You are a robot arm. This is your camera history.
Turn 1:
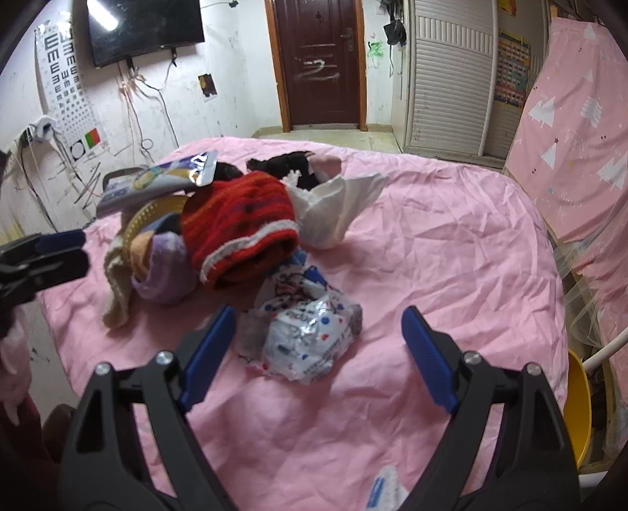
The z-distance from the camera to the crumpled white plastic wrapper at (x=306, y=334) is 0.109 m.
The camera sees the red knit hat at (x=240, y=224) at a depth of 0.127 m.
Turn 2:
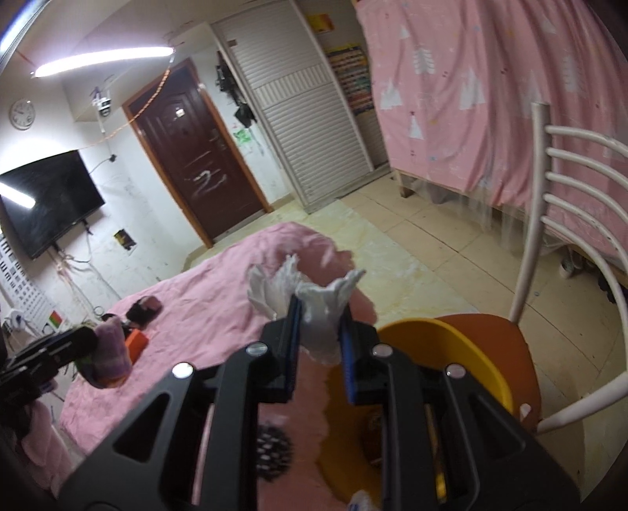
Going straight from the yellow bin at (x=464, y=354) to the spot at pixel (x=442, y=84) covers 1.237 m.
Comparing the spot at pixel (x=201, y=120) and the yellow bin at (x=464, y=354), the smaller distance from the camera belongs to the yellow bin at (x=464, y=354).
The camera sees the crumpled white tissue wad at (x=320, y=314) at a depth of 0.107 m.
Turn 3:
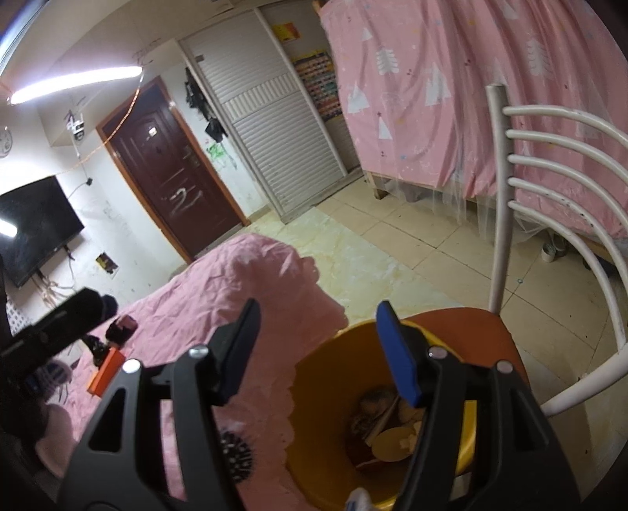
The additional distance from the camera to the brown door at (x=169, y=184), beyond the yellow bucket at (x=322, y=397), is 1.892 m.
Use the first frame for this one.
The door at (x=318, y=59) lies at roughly 1.851 m from the camera.
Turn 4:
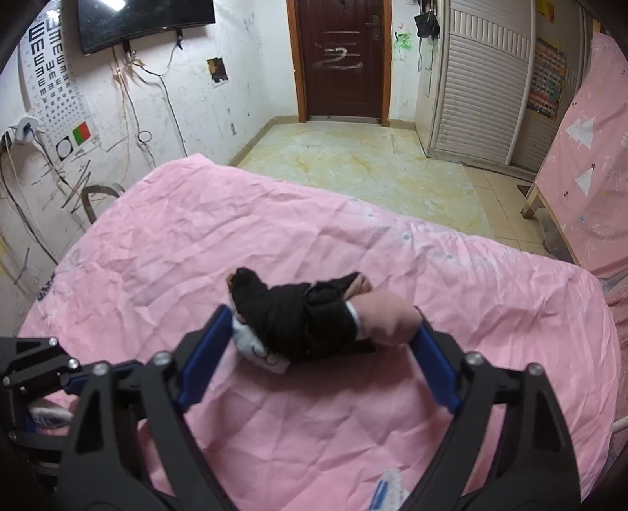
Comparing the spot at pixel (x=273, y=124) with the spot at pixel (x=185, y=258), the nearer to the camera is the spot at pixel (x=185, y=258).
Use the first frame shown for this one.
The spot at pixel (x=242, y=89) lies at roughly 1.933 m from the camera.
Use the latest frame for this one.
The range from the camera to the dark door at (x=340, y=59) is 1.722 m.
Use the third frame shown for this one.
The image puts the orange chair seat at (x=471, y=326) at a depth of 0.398 m.
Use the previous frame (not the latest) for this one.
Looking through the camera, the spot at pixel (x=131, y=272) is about 1.753 m away.
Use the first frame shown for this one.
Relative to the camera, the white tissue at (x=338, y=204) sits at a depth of 0.160 m.
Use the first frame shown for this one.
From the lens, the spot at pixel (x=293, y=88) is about 2.102 m away.
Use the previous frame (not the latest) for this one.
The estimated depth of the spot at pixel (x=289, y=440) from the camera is 0.180 m.
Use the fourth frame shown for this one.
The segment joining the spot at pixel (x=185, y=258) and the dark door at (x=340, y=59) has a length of 2.353 m.
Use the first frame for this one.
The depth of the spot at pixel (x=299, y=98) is 2.183 m.
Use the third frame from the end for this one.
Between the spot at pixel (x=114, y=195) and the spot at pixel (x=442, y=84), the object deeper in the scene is the spot at pixel (x=114, y=195).
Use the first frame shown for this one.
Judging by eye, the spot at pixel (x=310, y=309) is 0.120 m from the camera.
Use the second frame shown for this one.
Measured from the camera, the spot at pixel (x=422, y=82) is 0.989 m away.
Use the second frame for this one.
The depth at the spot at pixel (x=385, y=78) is 1.214 m.
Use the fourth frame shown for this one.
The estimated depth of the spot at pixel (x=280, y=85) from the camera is 1.980 m.
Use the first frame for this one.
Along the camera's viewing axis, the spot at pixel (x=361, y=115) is 2.210 m out.
